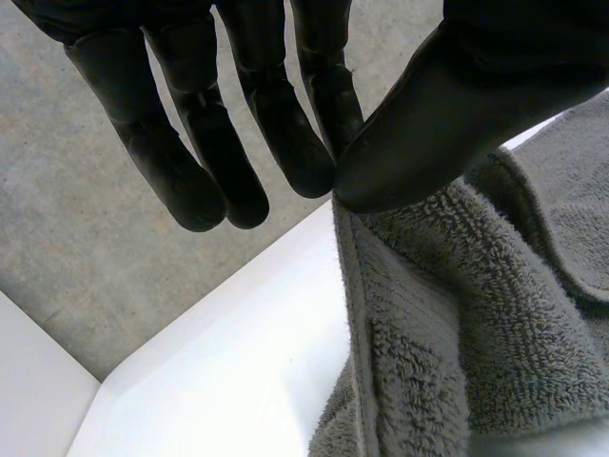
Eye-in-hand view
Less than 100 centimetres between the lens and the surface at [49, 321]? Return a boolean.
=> True
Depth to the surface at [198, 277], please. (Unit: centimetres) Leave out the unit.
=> 67.3
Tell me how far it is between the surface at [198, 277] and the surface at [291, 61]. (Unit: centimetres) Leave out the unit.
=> 42.0
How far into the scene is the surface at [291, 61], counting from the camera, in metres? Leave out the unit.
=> 0.659
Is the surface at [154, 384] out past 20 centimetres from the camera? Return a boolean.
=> True
